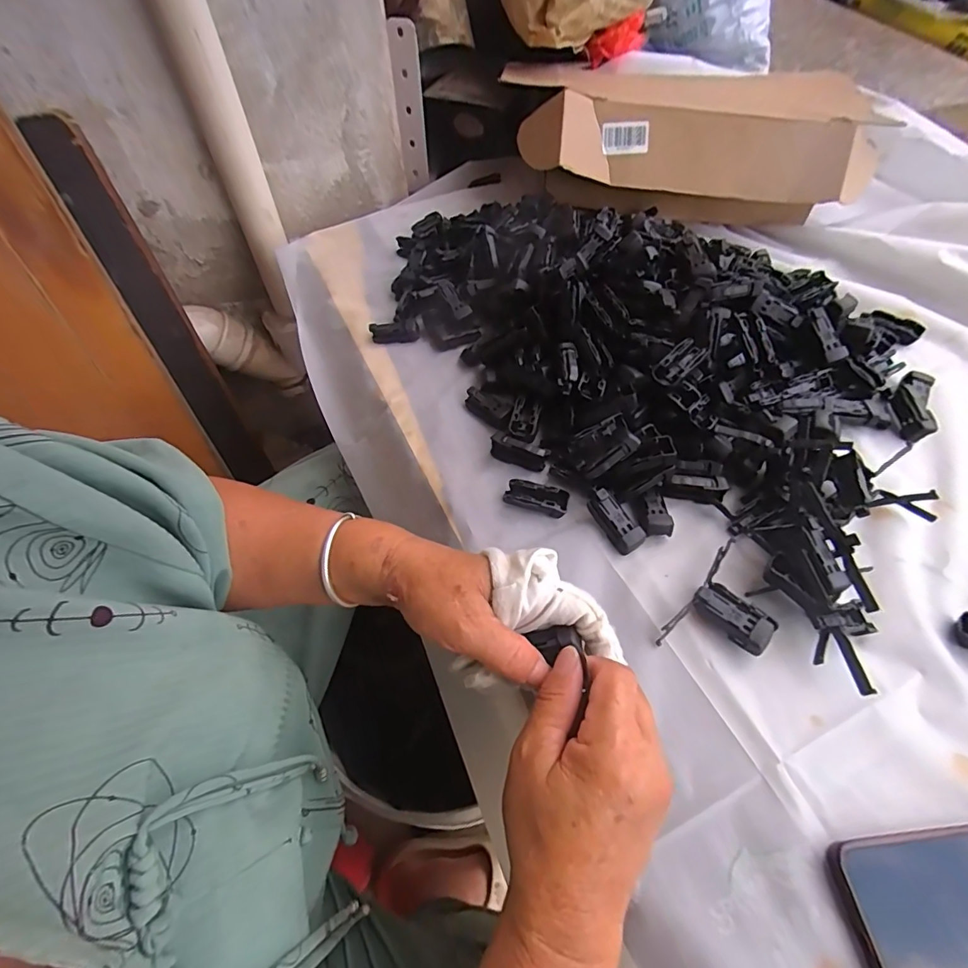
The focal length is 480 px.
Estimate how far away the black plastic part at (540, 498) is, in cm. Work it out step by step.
Endpoints: (504, 492), (566, 511)
True size: about 5.0 cm
Size in the image = sqrt((566 - 504)^2 + (511 - 492)^2) = 65 px
Distance from the camera = focal length * true size / size in the image = 480 * 5.0 / 65 = 36.9 cm
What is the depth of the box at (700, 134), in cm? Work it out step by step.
Endpoints: (517, 142), (876, 152)
True size: about 40.2 cm
Size in the image = sqrt((876 - 517)^2 + (152 - 142)^2) = 359 px
Distance from the camera = focal length * true size / size in the image = 480 * 40.2 / 359 = 53.7 cm
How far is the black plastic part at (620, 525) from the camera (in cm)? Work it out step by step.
Endpoints: (591, 494), (637, 548)
True size: about 5.2 cm
Size in the image = sqrt((637 - 591)^2 + (548 - 494)^2) = 71 px
Distance from the camera = focal length * true size / size in the image = 480 * 5.2 / 71 = 35.2 cm
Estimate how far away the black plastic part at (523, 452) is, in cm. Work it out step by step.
Endpoints: (491, 442), (547, 463)
True size: about 4.8 cm
Size in the image = sqrt((547 - 491)^2 + (463 - 442)^2) = 60 px
Distance from the camera = focal length * true size / size in the image = 480 * 4.8 / 60 = 38.4 cm
